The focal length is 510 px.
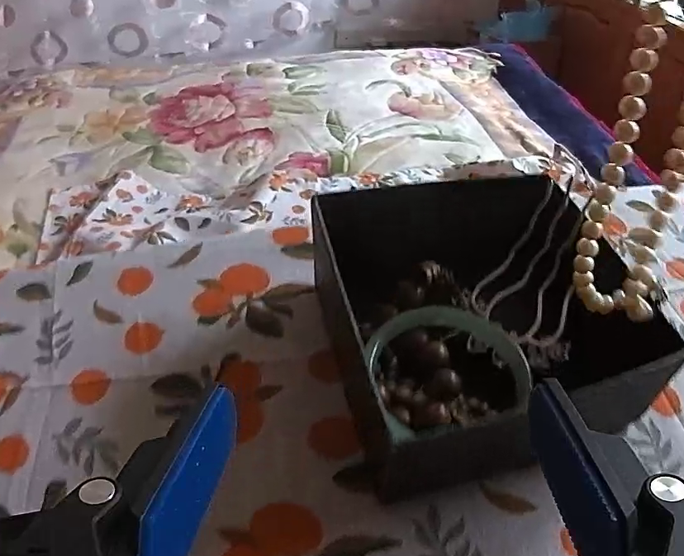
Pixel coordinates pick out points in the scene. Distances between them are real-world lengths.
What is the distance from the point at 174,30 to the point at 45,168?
1.199 metres

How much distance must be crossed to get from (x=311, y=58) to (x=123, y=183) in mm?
670

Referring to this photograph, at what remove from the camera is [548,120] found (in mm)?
1066

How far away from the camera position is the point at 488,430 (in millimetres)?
152

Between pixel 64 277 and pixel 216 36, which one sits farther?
pixel 216 36

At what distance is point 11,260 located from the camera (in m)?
0.630

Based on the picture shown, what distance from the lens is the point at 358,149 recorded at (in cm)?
91.0

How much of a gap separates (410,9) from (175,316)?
2.029 meters

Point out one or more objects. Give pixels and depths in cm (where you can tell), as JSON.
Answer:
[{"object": "black box", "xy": [451, 465], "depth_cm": 16.6}, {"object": "pearl necklace", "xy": [641, 85]}]

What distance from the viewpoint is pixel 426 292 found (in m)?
0.224

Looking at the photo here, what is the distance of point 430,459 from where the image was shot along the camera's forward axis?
158 millimetres

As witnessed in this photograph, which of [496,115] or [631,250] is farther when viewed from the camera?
[496,115]

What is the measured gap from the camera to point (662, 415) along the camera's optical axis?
0.683 feet

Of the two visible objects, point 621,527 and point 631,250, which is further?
point 631,250

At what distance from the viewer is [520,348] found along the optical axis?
213 mm

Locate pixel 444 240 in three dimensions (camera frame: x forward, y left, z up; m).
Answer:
(0.254, -0.052, 0.019)

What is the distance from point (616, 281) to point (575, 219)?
0.040 metres

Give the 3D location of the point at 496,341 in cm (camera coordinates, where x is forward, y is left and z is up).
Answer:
(21.4, -6.7, -2.8)
